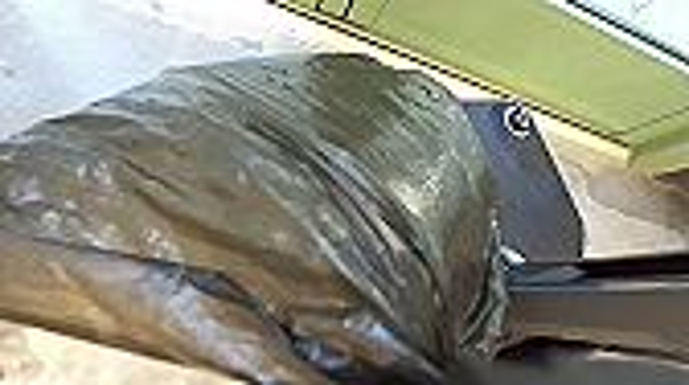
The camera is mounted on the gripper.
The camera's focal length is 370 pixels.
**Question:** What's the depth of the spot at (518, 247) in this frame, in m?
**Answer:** 0.573 m

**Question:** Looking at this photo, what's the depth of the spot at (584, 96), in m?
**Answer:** 1.048 m

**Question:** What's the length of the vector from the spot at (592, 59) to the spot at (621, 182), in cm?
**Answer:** 51.0 cm

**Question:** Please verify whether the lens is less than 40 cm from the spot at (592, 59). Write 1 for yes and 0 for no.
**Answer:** 0

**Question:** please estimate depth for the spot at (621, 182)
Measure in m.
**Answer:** 1.217 m

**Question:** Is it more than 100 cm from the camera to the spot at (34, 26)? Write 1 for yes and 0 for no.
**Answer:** 0

